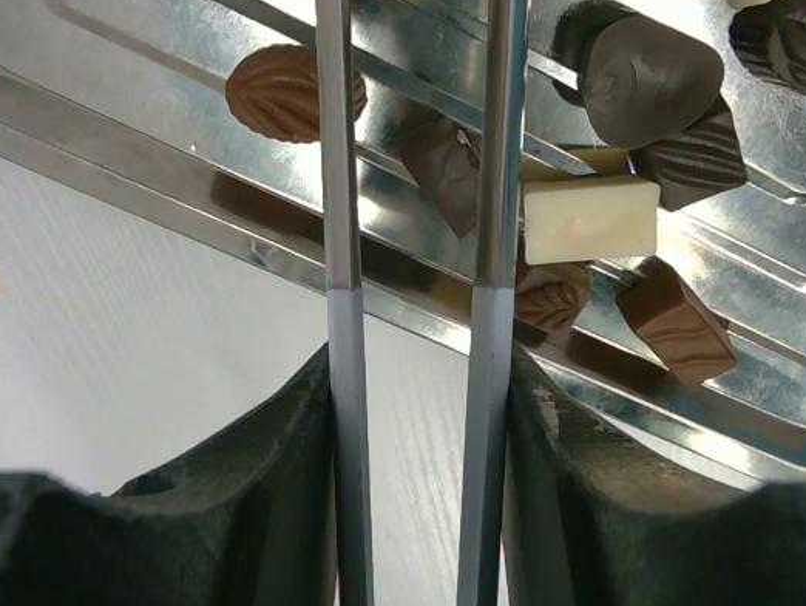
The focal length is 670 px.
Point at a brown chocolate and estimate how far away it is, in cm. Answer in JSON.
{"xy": [672, 320], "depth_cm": 19.6}
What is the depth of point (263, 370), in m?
0.226
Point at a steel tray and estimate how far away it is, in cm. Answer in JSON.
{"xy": [57, 14], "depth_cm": 17.5}
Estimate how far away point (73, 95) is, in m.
0.184
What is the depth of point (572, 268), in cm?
19.9
